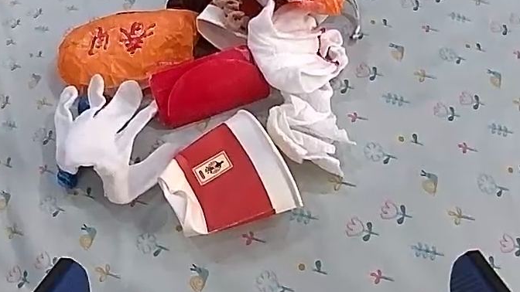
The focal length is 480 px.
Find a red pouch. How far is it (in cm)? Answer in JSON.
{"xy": [209, 89], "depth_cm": 39.8}
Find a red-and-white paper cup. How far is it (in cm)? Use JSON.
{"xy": [230, 183], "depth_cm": 34.4}
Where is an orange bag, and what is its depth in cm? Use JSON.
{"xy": [128, 44], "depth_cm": 41.8}
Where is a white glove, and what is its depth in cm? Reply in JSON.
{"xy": [104, 140], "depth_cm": 36.7}
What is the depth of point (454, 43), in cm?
44.0
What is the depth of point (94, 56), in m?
0.41
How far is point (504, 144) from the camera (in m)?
0.37
